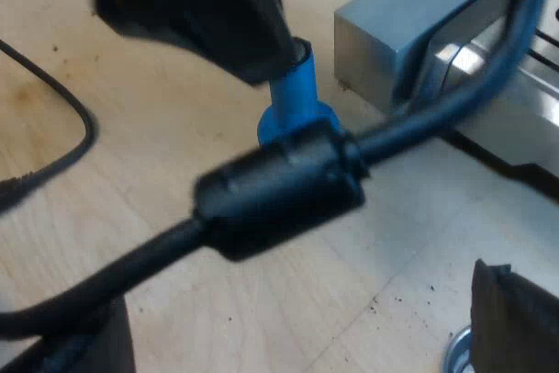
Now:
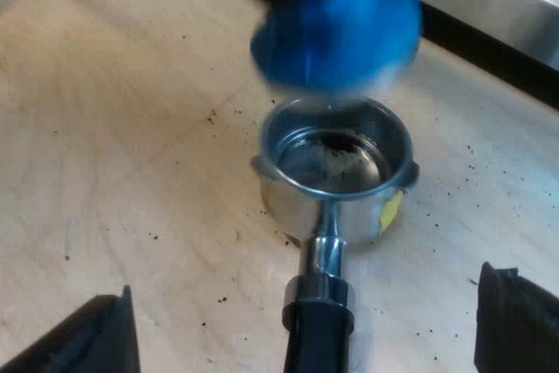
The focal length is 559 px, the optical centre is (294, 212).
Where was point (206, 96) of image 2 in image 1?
[366, 279]
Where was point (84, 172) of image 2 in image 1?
[261, 368]
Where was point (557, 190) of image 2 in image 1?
out of view
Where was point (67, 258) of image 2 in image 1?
out of view
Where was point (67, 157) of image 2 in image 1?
[243, 349]
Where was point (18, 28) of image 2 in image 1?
[181, 191]
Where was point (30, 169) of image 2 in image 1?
[211, 362]
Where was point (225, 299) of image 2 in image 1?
out of view
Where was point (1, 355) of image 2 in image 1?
out of view
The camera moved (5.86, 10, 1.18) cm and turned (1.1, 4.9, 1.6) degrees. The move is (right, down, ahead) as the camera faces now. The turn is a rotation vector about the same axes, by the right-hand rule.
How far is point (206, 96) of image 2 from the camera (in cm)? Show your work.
Same point in image 1: (366, 279)
Lens distortion: small
Corrected for the turn = (366, 279) rotated by (-1.1, -4.9, -1.6) degrees = (320, 288)
Parallax in y = 288 - 96 = 192 px
Pixels from centre = 288 - 212 = 76 px
Depth = (focal length * move down - pixels from centre * move ahead) / parallax = (559 * 10 - 76 * 1.18) / 192 = (5590 - 89.68) / 192 = 5500.32 / 192 = 28.6 cm
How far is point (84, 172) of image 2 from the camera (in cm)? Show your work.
Same point in image 1: (261, 368)
Lens distortion: small
Corrected for the turn = (261, 368) rotated by (-1.1, -4.9, -1.6) degrees = (217, 383)
Parallax in y = 383 - 172 = 211 px
Pixels from centre = 383 - 212 = 171 px
Depth = (focal length * move down - pixels from centre * move ahead) / parallax = (559 * 10 - 171 * 1.18) / 211 = (5590 - 201.78) / 211 = 5388.22 / 211 = 25.5 cm
